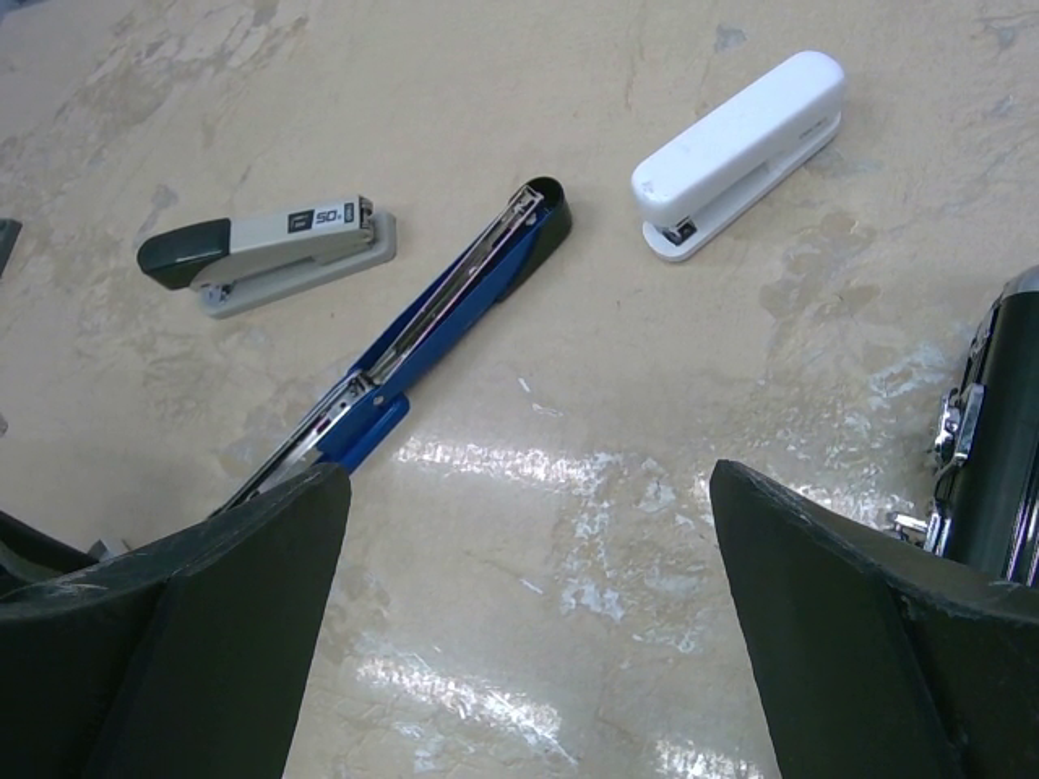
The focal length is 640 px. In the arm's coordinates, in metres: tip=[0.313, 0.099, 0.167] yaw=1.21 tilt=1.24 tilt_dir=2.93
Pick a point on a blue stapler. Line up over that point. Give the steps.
Blue stapler: at (359, 413)
Spot straight below the gripper: (664, 545)
Offset right in the image: about -0.150 m
Offset up in the image: about 0.071 m
Image right, in the arm's axes = (cos(yaw), sin(yaw)) = (cos(1.21), sin(1.21)) = (0.353, 0.936)
Image up, in the arm's axes = (-sin(yaw), cos(yaw)) = (-0.936, 0.353)
Move = offset right * image right + offset up * image up = -0.150 * (0.353, 0.936) + 0.071 * (-0.936, 0.353) = (-0.119, -0.115) m
Target = tip + move = (0.313, 0.099) + (-0.119, -0.115) = (0.194, -0.016) m
Distance to move = sqrt((-0.119)^2 + (-0.115)^2) = 0.165 m
Lined up before the move (within 0.02 m)? 0.165 >= 0.02, so no
